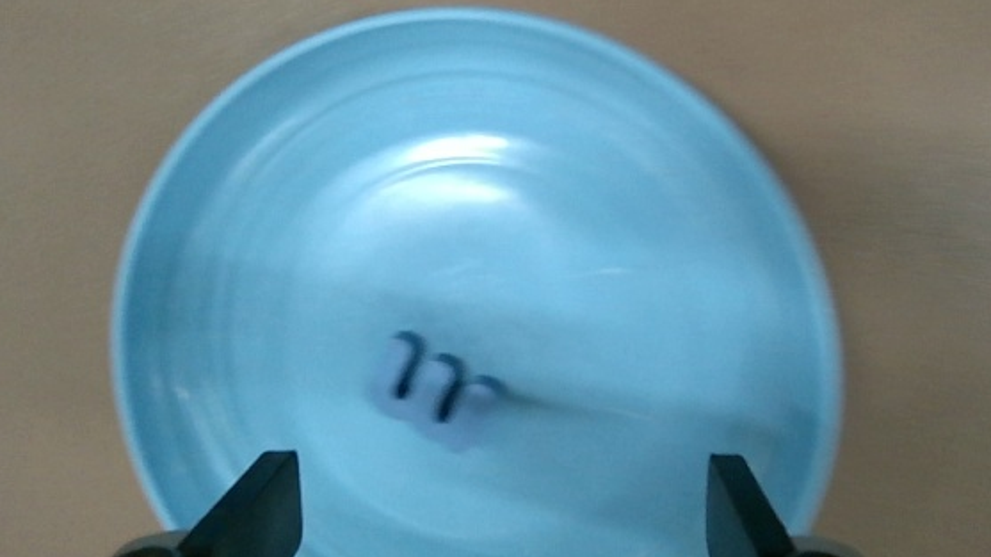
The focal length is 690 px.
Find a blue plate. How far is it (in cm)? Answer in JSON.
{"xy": [459, 258], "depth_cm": 20.0}
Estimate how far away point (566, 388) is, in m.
0.202
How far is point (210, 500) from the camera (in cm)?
20.9
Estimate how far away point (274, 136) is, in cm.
19.1
